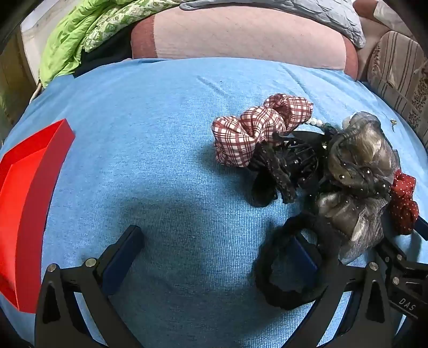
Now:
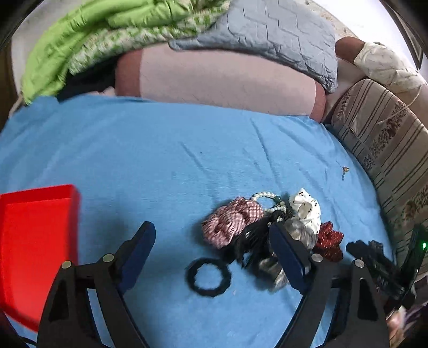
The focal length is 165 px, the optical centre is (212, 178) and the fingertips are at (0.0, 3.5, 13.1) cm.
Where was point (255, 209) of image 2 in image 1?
[299, 104]
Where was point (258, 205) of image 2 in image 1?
[303, 100]
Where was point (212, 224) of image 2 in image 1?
[229, 121]
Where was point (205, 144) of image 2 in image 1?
[225, 76]
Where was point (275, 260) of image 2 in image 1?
[345, 198]
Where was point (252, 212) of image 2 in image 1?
[294, 107]
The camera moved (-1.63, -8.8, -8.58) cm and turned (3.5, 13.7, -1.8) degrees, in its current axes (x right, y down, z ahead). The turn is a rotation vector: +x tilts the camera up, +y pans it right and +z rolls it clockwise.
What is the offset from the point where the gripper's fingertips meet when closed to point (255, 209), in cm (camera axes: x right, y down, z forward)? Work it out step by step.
In image 1: (299, 104)
Lens distortion: too large to triangulate
Depth ≈ 20.3 cm
Right of the camera ≈ 5.4 cm
Down from the camera ≈ 4.0 cm
Offset = (right, down, depth) - fingertips = (5.4, 4.0, 20.3) - (0.0, 3.5, 13.1) = (5.4, 0.5, 7.2) cm
Would closing now pinch that exact spot? no
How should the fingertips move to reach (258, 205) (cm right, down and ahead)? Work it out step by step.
In image 1: (303, 100)
Lens distortion: too large to triangulate
Depth ≈ 20.8 cm
Right of the camera ≈ 5.9 cm
Down from the camera ≈ 3.6 cm
Offset = (right, down, depth) - fingertips = (5.9, 3.6, 20.8) - (0.0, 3.5, 13.1) = (5.9, 0.1, 7.7) cm
Would closing now pinch that exact spot? no
